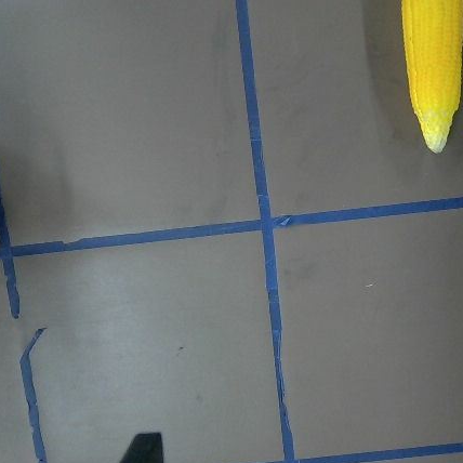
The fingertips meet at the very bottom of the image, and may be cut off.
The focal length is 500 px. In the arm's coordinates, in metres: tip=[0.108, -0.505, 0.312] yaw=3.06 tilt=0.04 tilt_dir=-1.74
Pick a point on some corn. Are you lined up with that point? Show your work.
Corn: at (433, 22)
Going straight down, the gripper lands at: (290, 302)
Gap right in the picture ≈ 0.117 m
Gap up in the picture ≈ 0.231 m
Picture right, in the arm's axes = (cos(yaw), sin(yaw)) = (cos(3.06), sin(3.06)) = (-0.997, 0.082)
Picture up, in the arm's axes = (-sin(yaw), cos(yaw)) = (-0.082, -0.997)
Move = gap right · picture right + gap up · picture up = 0.117 · (-0.997, 0.082) + 0.231 · (-0.082, -0.997) = (-0.136, -0.221) m
Goal = tip + move = (0.108, -0.505) + (-0.136, -0.221) = (-0.028, -0.726) m
Distance to move = √((-0.136)² + (-0.221)²) = 0.259 m
Lined up (within 0.02 m)? 0.259 ≥ 0.02, so no
